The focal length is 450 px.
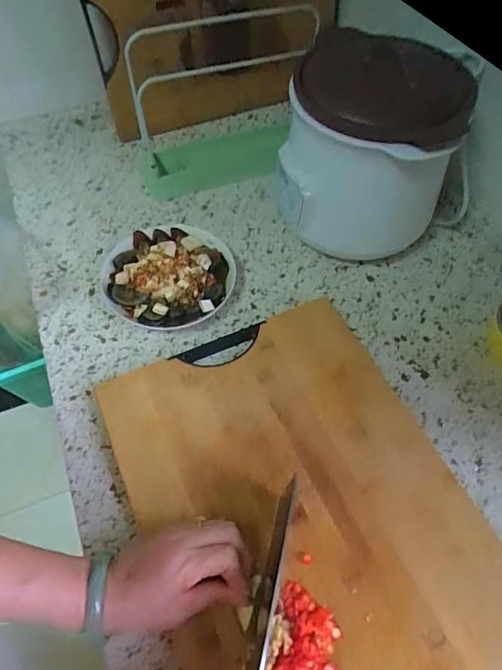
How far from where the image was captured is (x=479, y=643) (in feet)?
1.187

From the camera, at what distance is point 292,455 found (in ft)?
1.480

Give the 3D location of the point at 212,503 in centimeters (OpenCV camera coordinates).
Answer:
(-3.6, 16.0, 43.0)

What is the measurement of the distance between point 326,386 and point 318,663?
0.796ft

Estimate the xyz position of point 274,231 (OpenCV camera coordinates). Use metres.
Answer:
(0.034, -0.150, 0.657)

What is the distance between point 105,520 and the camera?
44.3 cm

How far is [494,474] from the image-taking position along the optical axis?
1.534 feet

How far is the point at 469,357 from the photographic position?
0.544m

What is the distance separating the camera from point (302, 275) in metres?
0.612

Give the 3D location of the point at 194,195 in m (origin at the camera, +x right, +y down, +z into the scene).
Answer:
(-0.087, -0.216, 0.705)

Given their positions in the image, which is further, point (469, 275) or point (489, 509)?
point (469, 275)

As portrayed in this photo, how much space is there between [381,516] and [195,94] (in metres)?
0.708

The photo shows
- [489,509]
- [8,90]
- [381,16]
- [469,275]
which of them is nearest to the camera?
[489,509]

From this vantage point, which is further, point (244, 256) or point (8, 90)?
point (8, 90)

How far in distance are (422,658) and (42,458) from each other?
1.164 meters

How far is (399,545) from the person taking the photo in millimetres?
405

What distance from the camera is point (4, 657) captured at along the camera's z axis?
424 mm

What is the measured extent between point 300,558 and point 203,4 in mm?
759

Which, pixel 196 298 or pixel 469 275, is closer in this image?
pixel 196 298

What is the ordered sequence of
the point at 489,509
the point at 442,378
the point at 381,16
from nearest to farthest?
the point at 489,509 → the point at 442,378 → the point at 381,16

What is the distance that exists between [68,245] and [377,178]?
1.394 ft

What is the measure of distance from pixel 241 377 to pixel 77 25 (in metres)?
0.589

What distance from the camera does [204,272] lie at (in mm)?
570
